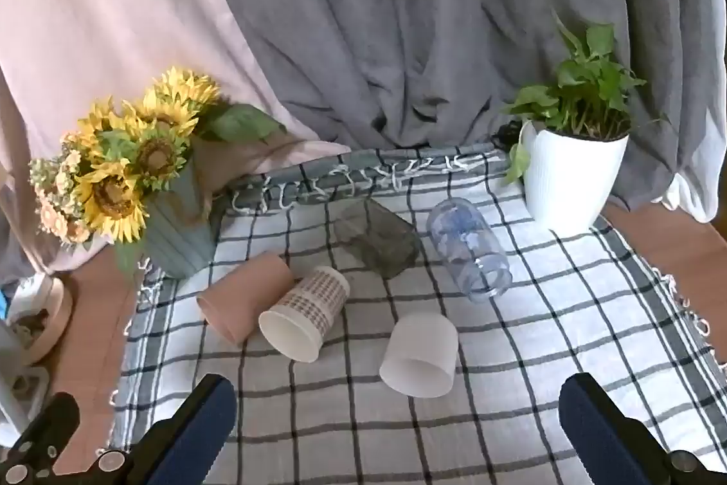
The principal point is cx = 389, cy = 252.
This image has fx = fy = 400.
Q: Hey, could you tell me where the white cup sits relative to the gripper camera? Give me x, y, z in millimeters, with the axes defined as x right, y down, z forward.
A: (20, 80, 335)
